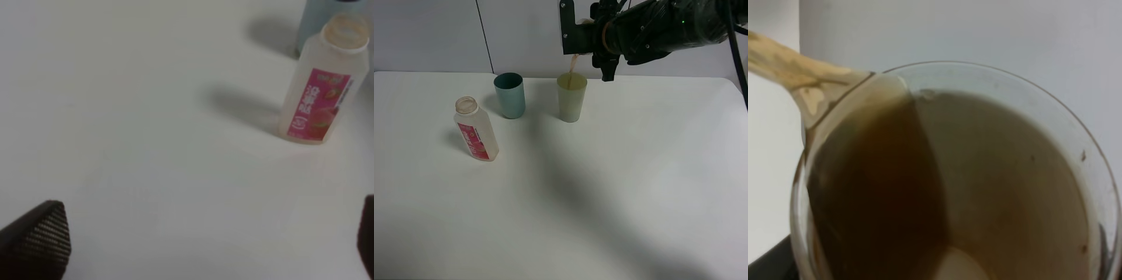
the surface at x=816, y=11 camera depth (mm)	249
